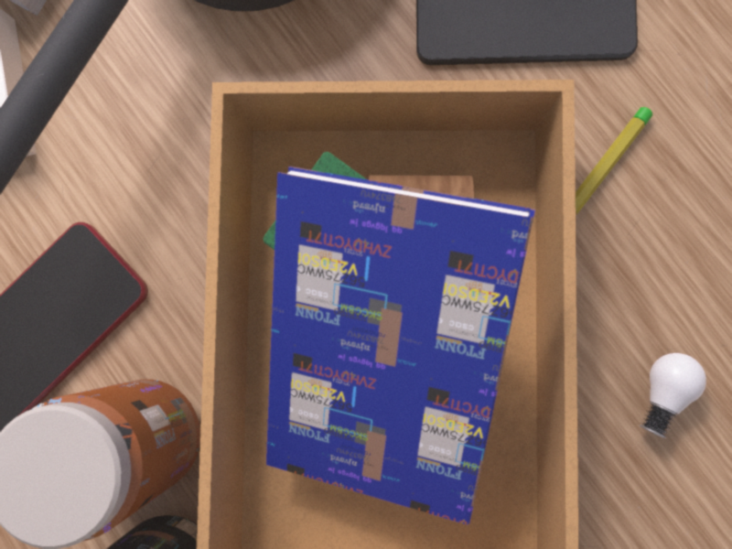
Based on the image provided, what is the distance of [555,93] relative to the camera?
35.2cm

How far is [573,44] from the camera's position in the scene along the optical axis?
0.416 m

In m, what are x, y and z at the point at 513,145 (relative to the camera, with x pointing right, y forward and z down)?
(0.097, 0.419, -0.084)

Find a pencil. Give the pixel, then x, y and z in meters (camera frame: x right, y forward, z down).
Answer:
(611, 156), at (0.157, 0.409, -0.075)

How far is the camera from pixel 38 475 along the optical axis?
0.305m

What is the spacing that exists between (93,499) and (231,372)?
0.105m

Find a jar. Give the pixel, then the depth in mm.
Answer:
[92, 460], 304 mm

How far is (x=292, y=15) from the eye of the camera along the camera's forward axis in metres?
0.438

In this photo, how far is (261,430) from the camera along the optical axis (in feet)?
1.362

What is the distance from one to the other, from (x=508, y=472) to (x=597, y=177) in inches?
7.71

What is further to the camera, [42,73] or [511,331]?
[511,331]

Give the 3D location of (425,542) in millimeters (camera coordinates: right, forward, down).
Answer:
(38, 404, 169)

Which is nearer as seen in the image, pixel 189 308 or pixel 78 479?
pixel 78 479

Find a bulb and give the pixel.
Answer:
(672, 390)

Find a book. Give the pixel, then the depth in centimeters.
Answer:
(389, 336), 32.1 centimeters

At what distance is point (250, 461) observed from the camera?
0.414 m

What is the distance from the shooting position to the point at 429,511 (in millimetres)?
353

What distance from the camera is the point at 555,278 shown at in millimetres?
358

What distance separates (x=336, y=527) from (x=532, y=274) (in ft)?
0.673

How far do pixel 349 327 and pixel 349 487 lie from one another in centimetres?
10.2

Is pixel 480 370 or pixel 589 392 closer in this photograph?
pixel 480 370
